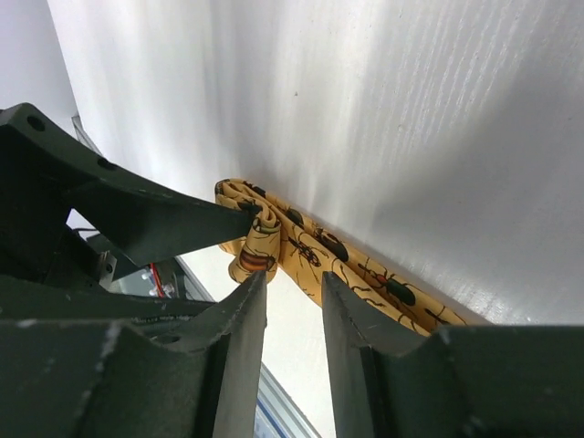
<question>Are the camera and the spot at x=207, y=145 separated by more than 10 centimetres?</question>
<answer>yes</answer>
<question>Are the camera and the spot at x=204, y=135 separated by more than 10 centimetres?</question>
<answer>yes</answer>
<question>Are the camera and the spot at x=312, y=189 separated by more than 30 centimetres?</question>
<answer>no</answer>
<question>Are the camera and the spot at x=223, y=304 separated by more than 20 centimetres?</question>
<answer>no</answer>
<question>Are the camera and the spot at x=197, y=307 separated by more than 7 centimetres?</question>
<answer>yes</answer>
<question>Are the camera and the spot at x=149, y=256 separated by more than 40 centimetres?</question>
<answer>no</answer>
